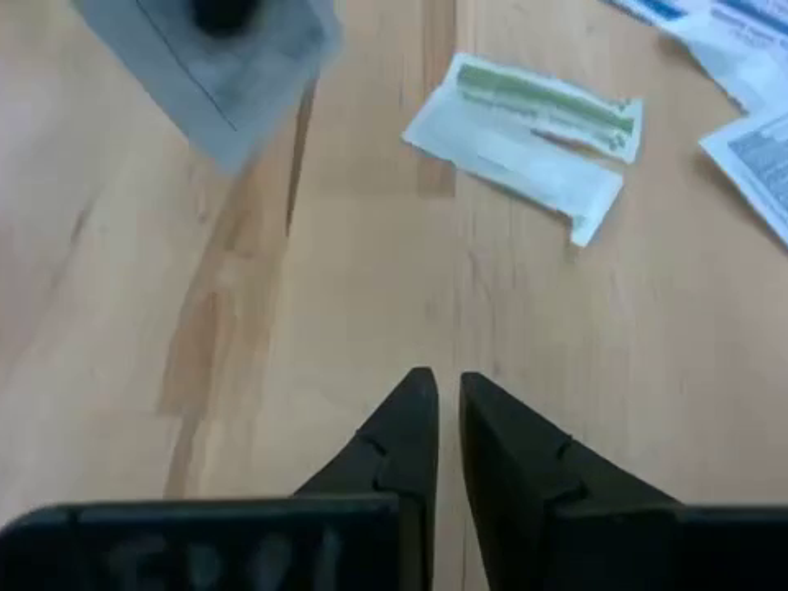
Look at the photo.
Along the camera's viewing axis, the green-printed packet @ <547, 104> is 16.0cm out.
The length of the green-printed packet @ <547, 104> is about 6.1cm.
